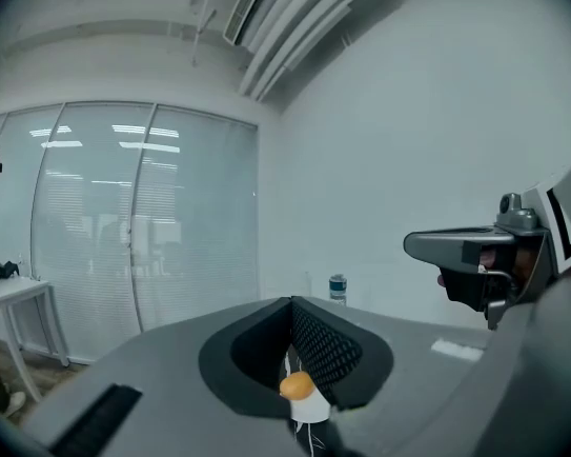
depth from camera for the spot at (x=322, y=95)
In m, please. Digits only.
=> 1.11
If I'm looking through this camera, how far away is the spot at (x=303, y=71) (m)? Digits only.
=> 1.34
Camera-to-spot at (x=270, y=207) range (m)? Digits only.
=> 1.62
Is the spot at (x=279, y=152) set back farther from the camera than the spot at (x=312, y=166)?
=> Yes.
